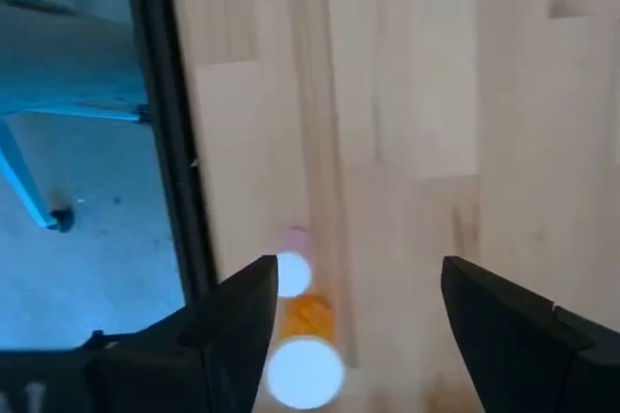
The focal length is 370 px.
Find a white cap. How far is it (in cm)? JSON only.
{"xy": [294, 269], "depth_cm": 21.1}
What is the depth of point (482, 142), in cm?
25.8
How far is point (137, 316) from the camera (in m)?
1.112
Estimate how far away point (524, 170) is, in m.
0.261
